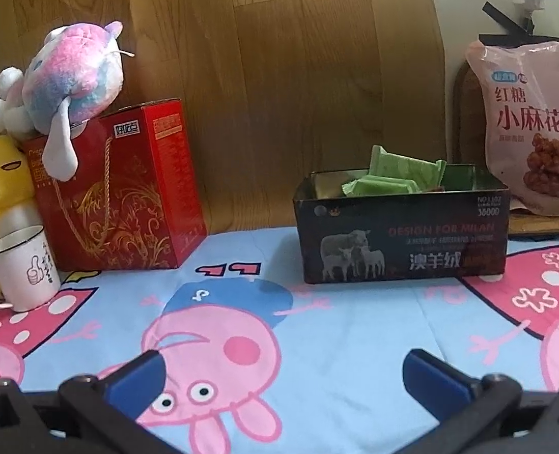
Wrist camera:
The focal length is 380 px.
The distance from the camera to the point at (506,351) is 9.0 inches.
Of the point at (318,372) and the point at (292,422), the shallower in depth is the point at (292,422).
The point at (48,368) appears at a camera distance of 11.1 inches.
The distance from the camera to the point at (214,183) comes out to 21.3 inches.
Straight-line distance, the point at (48,368) to the point at (210,24): 17.7 inches.
